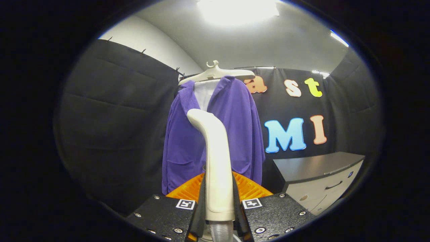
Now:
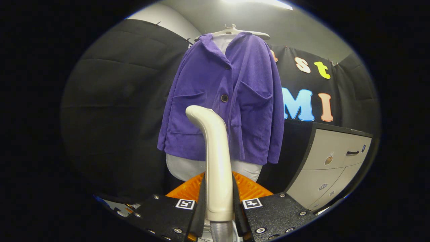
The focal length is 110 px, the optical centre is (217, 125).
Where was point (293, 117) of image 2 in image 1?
[284, 149]
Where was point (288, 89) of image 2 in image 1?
[278, 121]
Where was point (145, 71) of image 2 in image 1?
[138, 113]
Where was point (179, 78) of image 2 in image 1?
[169, 141]
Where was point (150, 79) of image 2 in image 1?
[145, 120]
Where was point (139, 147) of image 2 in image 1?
[143, 182]
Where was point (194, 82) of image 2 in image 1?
[182, 148]
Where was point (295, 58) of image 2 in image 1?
[285, 82]
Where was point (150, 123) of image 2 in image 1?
[150, 162]
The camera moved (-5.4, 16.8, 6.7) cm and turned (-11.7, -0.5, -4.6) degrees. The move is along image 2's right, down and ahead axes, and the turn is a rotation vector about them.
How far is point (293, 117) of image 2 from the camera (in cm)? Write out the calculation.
Match in image 1: (284, 149)
Lens distortion: too large to triangulate
Depth ~ 69.6 cm
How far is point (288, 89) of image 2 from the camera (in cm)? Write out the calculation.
Match in image 1: (278, 121)
Lens distortion: too large to triangulate
Depth ~ 71.5 cm
